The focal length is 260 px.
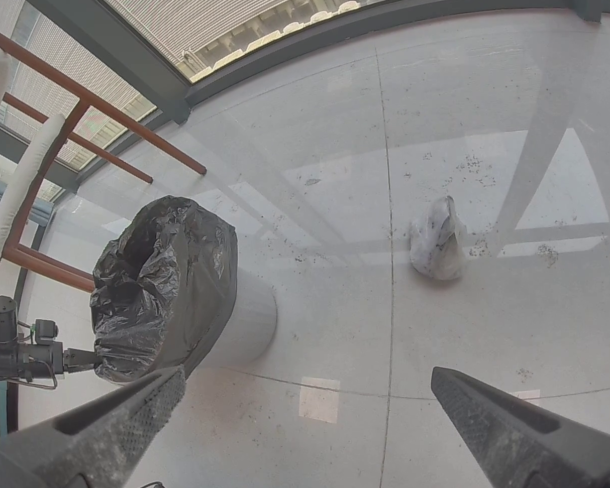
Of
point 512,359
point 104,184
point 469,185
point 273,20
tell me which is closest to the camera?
point 512,359

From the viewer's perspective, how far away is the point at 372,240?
0.441 m

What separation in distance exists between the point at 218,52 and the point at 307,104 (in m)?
0.524

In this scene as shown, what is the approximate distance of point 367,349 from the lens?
38.4cm

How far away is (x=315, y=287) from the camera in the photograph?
462 mm

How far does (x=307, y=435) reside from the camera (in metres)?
0.374

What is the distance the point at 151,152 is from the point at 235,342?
3.418ft

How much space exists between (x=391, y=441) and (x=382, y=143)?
53.2 centimetres

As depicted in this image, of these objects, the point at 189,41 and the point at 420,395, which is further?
the point at 189,41

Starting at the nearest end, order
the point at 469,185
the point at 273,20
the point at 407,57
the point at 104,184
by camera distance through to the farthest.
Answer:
the point at 469,185
the point at 407,57
the point at 273,20
the point at 104,184

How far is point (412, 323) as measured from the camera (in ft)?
1.202

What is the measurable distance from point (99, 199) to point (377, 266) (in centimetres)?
152.1

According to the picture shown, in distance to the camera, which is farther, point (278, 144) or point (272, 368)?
point (278, 144)

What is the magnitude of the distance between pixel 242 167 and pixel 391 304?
0.512 m

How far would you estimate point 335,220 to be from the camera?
49.0 cm

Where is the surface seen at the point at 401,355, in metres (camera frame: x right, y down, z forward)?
(0.144, 0.168, 0.358)

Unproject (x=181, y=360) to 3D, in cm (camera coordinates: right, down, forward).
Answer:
(-15.1, 14.1, 28.4)

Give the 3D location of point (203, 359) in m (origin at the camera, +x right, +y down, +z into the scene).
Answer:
(-0.150, 0.169, 0.349)

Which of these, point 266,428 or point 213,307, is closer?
point 213,307

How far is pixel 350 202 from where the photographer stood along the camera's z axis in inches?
19.16

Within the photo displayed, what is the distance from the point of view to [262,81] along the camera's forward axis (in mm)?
807

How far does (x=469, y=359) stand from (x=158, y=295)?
414mm

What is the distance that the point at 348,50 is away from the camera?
65.8 centimetres
